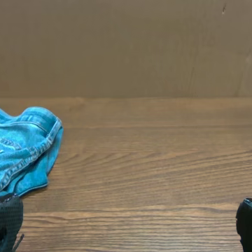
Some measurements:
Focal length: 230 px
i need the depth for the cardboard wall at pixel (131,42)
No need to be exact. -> 55cm.
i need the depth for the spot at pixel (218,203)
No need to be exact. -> 31cm.
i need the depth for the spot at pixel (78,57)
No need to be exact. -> 56cm.
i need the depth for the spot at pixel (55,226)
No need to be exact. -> 28cm.
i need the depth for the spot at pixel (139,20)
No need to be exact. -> 52cm.
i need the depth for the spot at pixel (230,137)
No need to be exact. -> 46cm.
